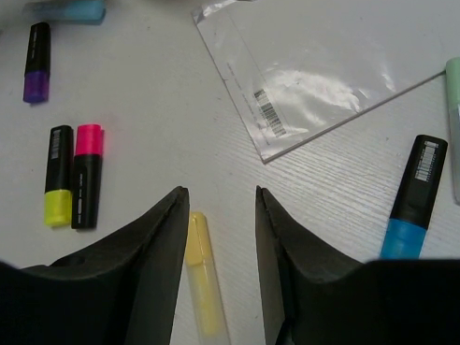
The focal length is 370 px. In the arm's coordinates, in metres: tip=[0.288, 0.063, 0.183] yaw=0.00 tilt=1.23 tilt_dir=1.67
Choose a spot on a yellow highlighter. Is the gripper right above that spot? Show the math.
Yellow highlighter: pixel (210, 319)
Spot straight below the gripper: (280, 241)
Offset right in the image ≈ -0.057 m
Offset up in the image ≈ -0.062 m
Image right, in the arm's axes = (cos(yaw), sin(yaw)) = (cos(0.00), sin(0.00)) = (1.000, 0.000)
Image up, in the arm's axes = (-sin(yaw), cos(yaw)) = (0.000, 1.000)
Move = offset right · image right + offset up · image up = -0.057 · (1.000, 0.000) + (-0.062) · (0.000, 1.000) = (-0.057, -0.062) m
Goal = tip + move = (0.288, 0.063) + (-0.057, -0.062) = (0.231, 0.001) m
Length of the move = √((-0.057)² + (-0.062)²) = 0.084 m
Lined up (within 0.02 m)? 0.084 ≥ 0.02, so no
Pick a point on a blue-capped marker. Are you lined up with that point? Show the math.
Blue-capped marker: pixel (416, 196)
Spot straight below the gripper: (280, 241)
Offset right in the image ≈ 0.106 m
Offset up in the image ≈ 0.029 m
Image right, in the arm's axes = (cos(yaw), sin(yaw)) = (cos(0.00), sin(0.00)) = (1.000, 0.000)
Image up, in the arm's axes = (-sin(yaw), cos(yaw)) = (0.000, 1.000)
Move = offset right · image right + offset up · image up = 0.106 · (1.000, 0.000) + 0.029 · (0.000, 1.000) = (0.106, 0.029) m
Goal = tip + move = (0.288, 0.063) + (0.106, 0.029) = (0.394, 0.092) m
Length of the move = √(0.106² + 0.029²) = 0.110 m
Lined up (within 0.02 m)? 0.110 ≥ 0.02, so no
